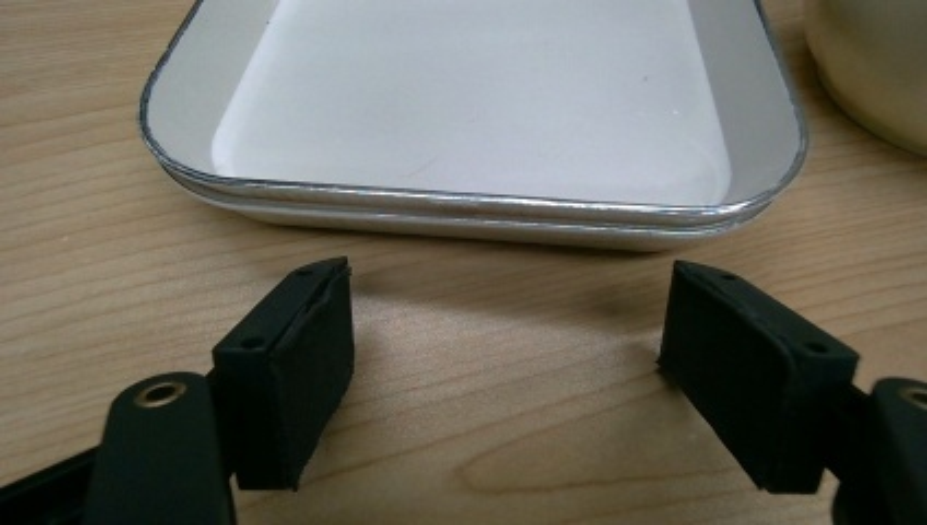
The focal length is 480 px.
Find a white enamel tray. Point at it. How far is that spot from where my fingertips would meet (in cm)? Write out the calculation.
Where the fingertips would meet: at (504, 294), depth ≈ 11.4 cm
White enamel tray: at (584, 123), depth ≈ 13.2 cm
Ahead = object depth − fingertip depth = 13.2 − 11.4 = 1.8 cm
Right of the fingertips ≈ 2.4 cm
Down from the fingertips ≈ -4.6 cm
Straight-line distance = √(ahead² + right² + down²) = √(1.8² + 2.4² + (-4.6)²) = 5.5 cm
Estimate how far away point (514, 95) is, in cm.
13.8
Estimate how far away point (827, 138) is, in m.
0.140
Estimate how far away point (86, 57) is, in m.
0.154
